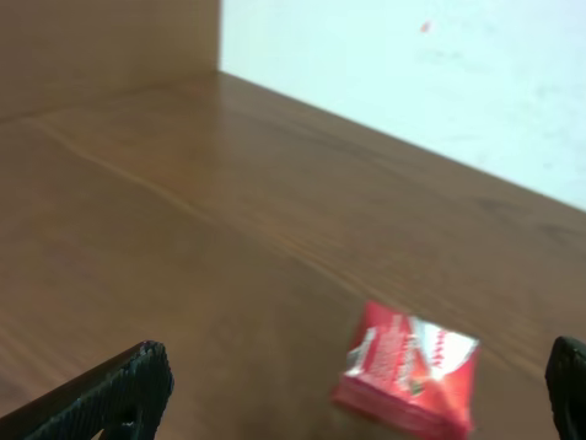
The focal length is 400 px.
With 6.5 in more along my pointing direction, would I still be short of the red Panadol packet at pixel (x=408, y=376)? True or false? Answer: false
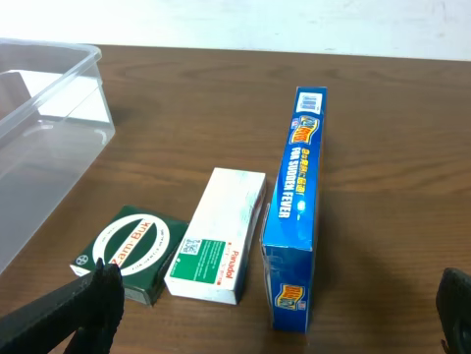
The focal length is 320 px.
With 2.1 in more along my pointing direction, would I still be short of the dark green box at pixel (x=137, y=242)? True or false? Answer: true
